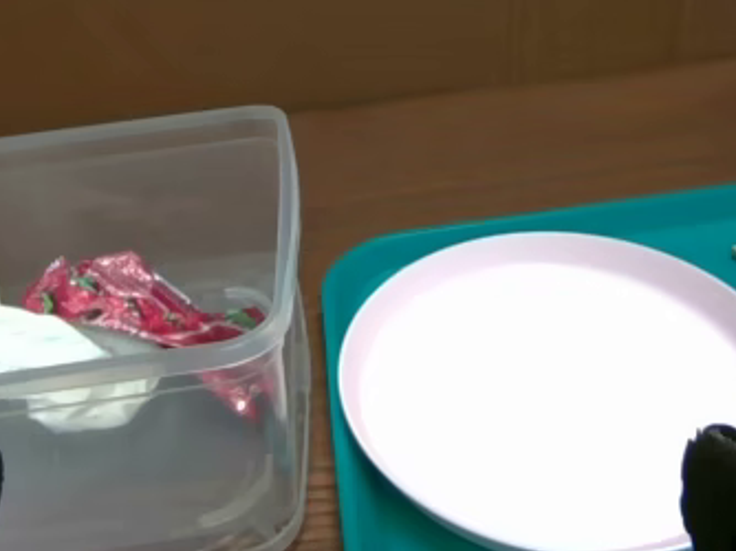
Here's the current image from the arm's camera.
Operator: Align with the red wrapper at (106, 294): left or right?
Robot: Left for the red wrapper at (106, 294).
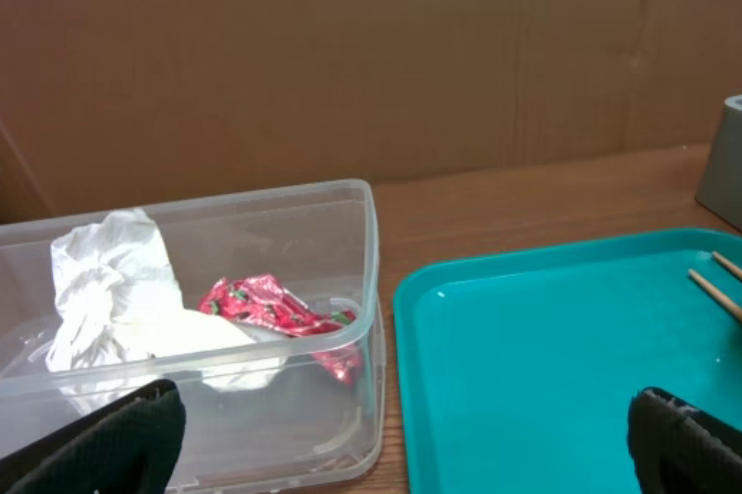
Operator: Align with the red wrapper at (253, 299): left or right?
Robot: Left for the red wrapper at (253, 299).
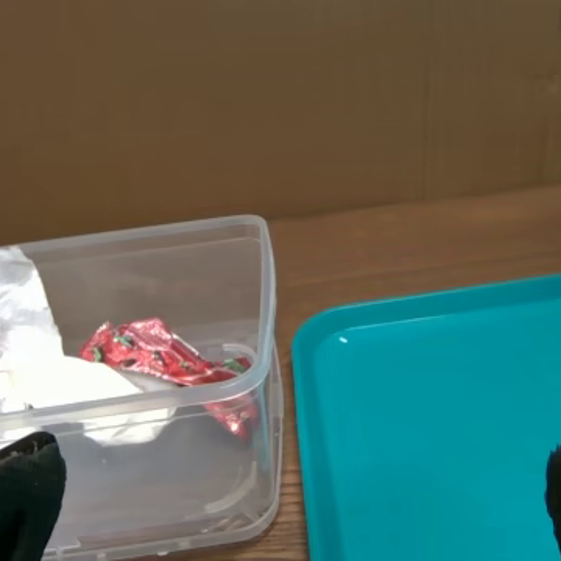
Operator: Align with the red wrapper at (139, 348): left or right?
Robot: Left for the red wrapper at (139, 348).
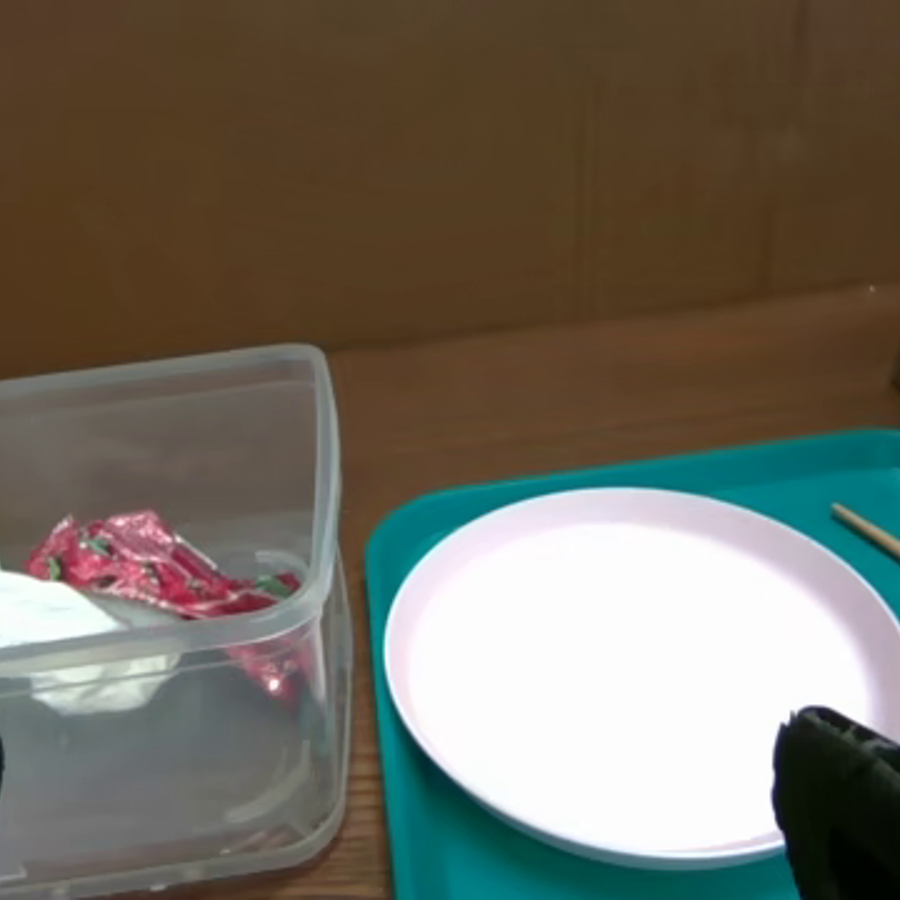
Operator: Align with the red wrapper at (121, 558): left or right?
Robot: Left for the red wrapper at (121, 558).
